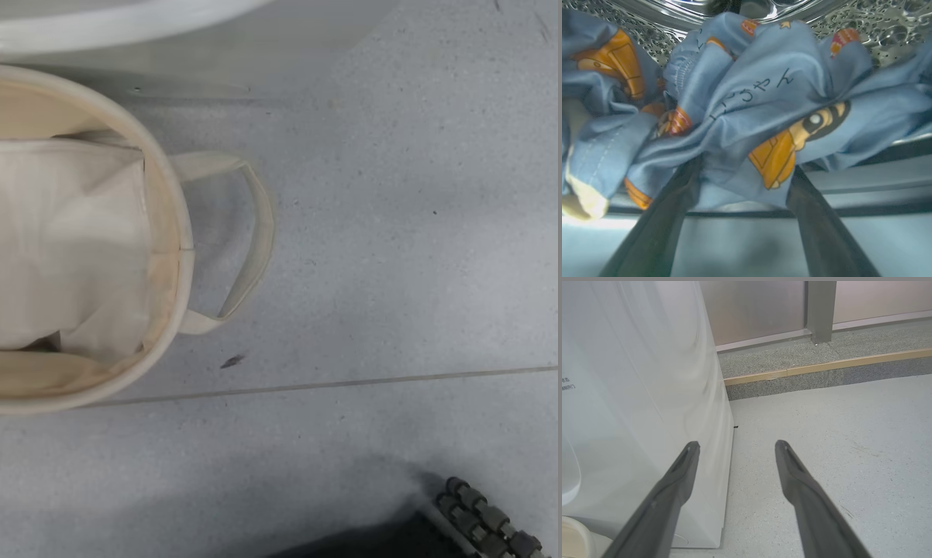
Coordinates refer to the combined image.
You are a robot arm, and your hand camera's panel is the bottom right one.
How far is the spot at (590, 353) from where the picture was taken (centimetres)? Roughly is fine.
That's 14 centimetres.

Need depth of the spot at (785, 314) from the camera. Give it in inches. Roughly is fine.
About 38 inches.

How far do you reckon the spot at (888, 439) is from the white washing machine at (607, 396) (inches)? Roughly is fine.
Somewhere around 28 inches.

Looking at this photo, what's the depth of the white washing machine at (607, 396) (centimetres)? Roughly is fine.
16 centimetres or so.

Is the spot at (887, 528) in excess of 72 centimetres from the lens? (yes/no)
No.

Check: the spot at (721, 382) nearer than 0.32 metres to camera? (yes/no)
No.

